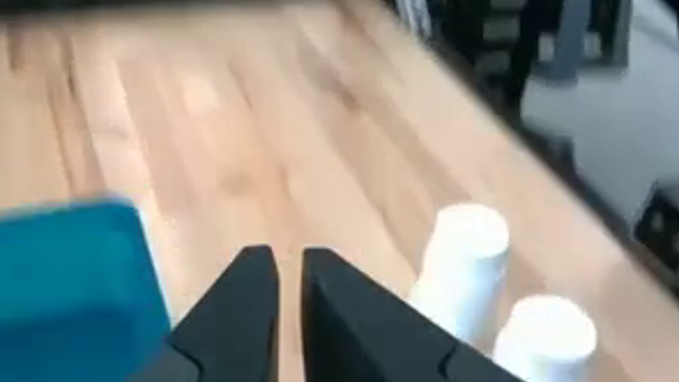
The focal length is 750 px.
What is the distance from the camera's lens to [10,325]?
403mm

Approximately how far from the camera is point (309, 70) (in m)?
0.671

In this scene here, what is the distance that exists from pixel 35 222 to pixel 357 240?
207 millimetres

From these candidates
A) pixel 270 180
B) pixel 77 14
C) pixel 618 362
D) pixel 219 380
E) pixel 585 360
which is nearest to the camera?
pixel 219 380

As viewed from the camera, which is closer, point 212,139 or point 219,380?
point 219,380

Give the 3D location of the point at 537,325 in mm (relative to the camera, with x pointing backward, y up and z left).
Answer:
(-355, -60, -86)

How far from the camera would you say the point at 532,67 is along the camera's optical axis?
1.026 metres

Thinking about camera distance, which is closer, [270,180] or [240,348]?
[240,348]

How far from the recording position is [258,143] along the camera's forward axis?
57.3 cm

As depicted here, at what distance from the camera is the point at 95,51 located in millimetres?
655

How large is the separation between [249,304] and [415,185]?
47.2cm

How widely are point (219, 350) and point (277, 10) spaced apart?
0.722 meters

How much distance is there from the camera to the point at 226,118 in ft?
1.951

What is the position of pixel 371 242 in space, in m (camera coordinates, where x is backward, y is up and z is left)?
(-0.494, -0.033, -0.018)

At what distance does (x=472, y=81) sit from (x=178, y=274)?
1.165 ft

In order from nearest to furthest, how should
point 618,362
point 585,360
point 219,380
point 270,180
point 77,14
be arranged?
1. point 219,380
2. point 585,360
3. point 618,362
4. point 270,180
5. point 77,14

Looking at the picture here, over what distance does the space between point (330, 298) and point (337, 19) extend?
0.696 meters

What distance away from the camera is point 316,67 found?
676 millimetres

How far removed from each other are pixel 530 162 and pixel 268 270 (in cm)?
52.1

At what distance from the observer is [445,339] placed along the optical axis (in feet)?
0.255

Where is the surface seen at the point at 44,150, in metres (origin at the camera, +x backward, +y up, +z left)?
(-0.535, 0.030, 0.222)

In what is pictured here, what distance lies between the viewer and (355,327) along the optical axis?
0.080 metres

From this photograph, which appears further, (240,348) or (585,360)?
(585,360)
